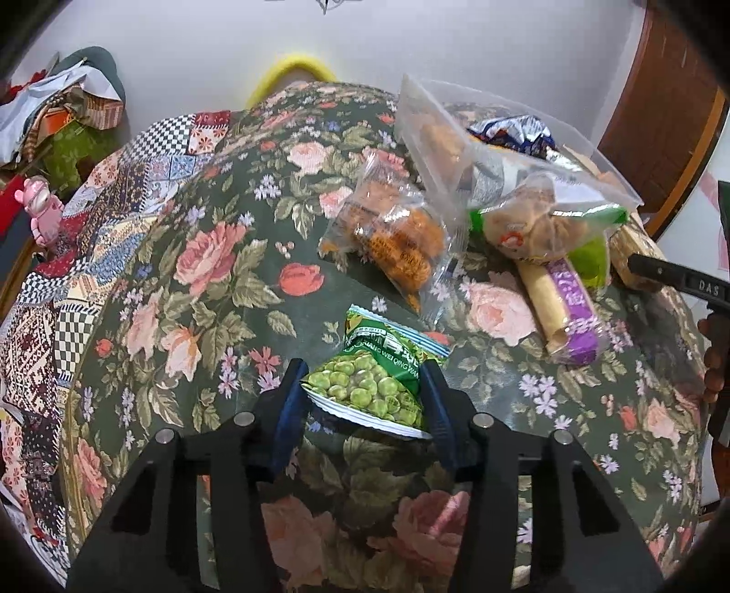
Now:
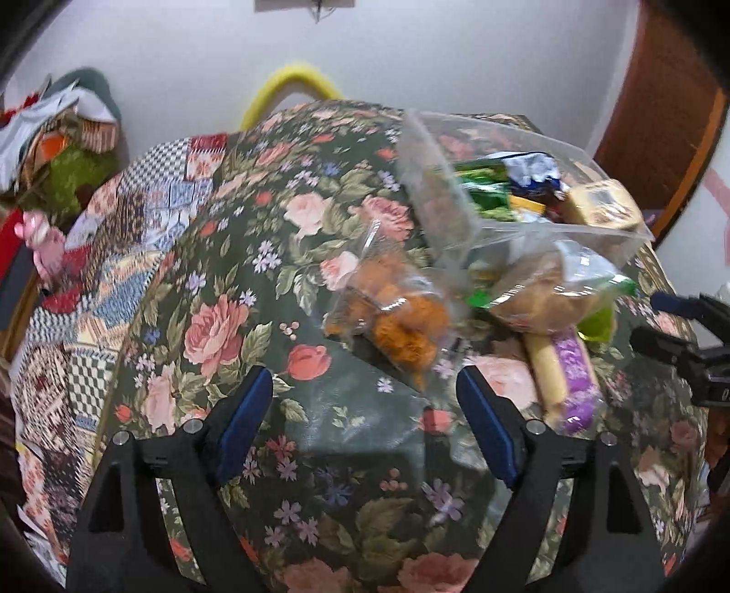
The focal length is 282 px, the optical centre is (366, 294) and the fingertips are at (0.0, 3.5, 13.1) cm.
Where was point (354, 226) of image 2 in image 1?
[353, 168]
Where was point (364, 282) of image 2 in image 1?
[362, 195]
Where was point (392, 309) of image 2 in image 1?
[389, 219]
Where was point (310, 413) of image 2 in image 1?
[298, 328]
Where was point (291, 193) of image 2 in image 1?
[295, 141]
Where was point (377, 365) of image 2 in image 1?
[372, 286]
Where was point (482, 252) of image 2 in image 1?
[476, 175]
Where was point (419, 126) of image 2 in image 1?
[416, 83]
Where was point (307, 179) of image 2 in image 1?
[310, 132]
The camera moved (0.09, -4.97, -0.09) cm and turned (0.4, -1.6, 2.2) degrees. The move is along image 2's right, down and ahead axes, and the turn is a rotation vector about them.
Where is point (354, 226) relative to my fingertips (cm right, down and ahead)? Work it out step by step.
Match in image 1: (353, 168)
Lens distortion: too large to triangulate
Depth by eye ~ 22.2 cm
Right of the camera ~ -0.9 cm
Down from the camera ~ -5.5 cm
Offset = (right, down, depth) - fingertips = (-0.9, -5.5, 22.2) - (0.0, 3.5, 13.1) = (-0.9, -9.0, 9.1) cm
Between the fingers? no
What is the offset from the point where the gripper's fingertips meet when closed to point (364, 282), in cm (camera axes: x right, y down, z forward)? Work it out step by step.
Match in image 1: (362, 195)
Lens distortion: small
Without the rotation = (362, 195) rotated by (-0.4, 1.6, -2.2) degrees = (366, 197)
Disparity in y = 197 - 282 = -85 px
Pixels from centre = 197 - 294 = -97 px
Depth = (focal length * move down - pixels from centre * move ahead) / disparity = (282 * (-4.97) - (-97) * (-0.09)) / (-85) = (-1401.54 - 8.73) / (-85) = -1410.27 / (-85) = 16.6 cm
Right of the camera = (x - centre x) * depth / focal length = (364 - 366) * 16.6 / 282 = -0.1 cm
Down from the camera = (y - centre y) * depth / focal length = (282 - 294) * 16.6 / 282 = -0.7 cm
Offset = (right, down, depth) - fingertips = (-0.1, -0.7, 16.6) - (0.0, 3.5, 13.1) = (-0.1, -4.2, 3.5) cm
Between the fingers? no
